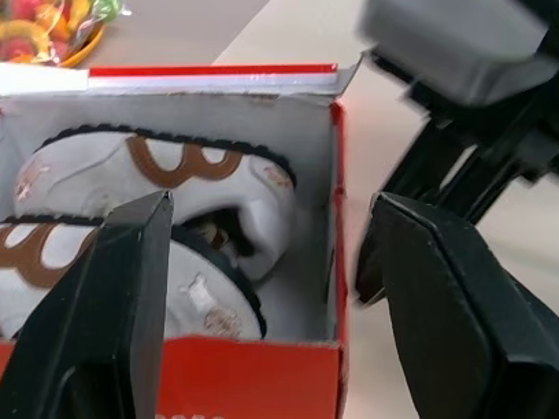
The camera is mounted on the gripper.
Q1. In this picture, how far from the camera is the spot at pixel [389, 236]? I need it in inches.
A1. around 3.8 inches

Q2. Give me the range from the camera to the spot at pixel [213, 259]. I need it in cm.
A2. around 23.3 centimeters

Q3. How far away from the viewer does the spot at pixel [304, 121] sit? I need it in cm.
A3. around 29.1 centimeters

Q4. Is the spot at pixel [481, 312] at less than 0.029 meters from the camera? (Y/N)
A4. N

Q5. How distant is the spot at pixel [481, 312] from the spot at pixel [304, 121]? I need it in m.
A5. around 0.231 meters

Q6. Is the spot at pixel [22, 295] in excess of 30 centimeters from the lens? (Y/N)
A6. N

